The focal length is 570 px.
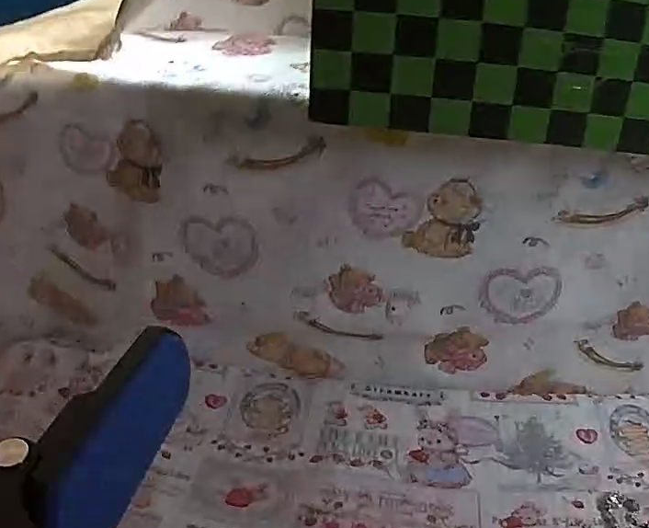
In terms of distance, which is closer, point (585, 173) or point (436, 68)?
point (436, 68)

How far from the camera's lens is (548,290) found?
232mm

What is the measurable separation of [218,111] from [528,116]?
11.6 centimetres

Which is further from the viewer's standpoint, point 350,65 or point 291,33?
point 291,33

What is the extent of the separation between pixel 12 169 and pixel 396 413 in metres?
0.21

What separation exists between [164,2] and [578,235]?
10.06 inches

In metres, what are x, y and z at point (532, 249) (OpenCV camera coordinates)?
(0.085, -0.005, 0.222)

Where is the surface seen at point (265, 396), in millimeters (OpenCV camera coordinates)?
(-29, 64, 266)

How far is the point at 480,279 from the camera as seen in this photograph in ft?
0.77

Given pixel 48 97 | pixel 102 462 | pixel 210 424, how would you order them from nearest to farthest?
pixel 102 462
pixel 48 97
pixel 210 424

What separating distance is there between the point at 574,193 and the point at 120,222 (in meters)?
0.20

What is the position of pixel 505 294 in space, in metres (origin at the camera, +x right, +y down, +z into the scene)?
(0.077, 0.015, 0.236)

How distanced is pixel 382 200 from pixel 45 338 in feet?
0.69

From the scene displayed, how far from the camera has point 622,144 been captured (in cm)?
17.0

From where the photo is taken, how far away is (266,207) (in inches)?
9.01

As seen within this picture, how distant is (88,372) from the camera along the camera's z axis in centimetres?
27.4

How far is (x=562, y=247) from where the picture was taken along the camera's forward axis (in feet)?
0.72

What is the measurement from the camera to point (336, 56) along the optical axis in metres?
0.17

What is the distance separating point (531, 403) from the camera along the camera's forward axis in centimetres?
25.8

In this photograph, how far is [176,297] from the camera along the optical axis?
0.865ft

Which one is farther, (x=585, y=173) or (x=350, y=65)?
(x=585, y=173)

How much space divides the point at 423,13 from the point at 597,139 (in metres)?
0.07

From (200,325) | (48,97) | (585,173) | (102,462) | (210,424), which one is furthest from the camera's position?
(200,325)
